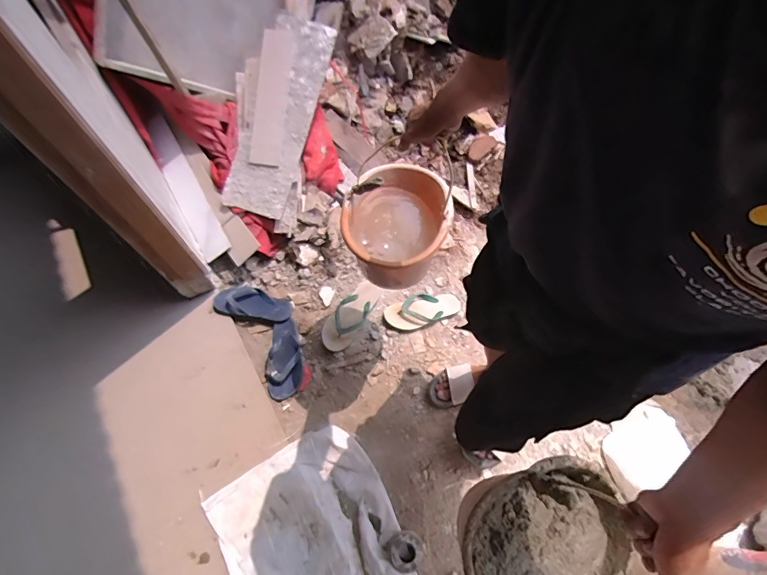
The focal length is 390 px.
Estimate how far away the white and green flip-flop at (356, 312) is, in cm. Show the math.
Opposite edges: (375, 285), (327, 349)
Actual size ≈ 26.3 cm
Size in pixels = √((375 - 327)² + (349 - 285)²) = 80 px
Distance = focal length × actual size / size in pixels = 390 × 26.3 / 80 = 128.2 cm
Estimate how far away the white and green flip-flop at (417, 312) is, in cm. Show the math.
Opposite edges: (386, 323), (456, 296)
Actual size ≈ 25.2 cm
Size in pixels = √((456 - 386)² + (323 - 296)²) = 75 px
Distance = focal length × actual size / size in pixels = 390 × 25.2 / 75 = 131.0 cm
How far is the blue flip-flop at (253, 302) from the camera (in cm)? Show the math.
Opposite edges: (214, 297), (292, 309)
Actual size ≈ 26.5 cm
Size in pixels = √((292 - 214)² + (309 - 297)²) = 79 px
Distance = focal length × actual size / size in pixels = 390 × 26.5 / 79 = 130.8 cm
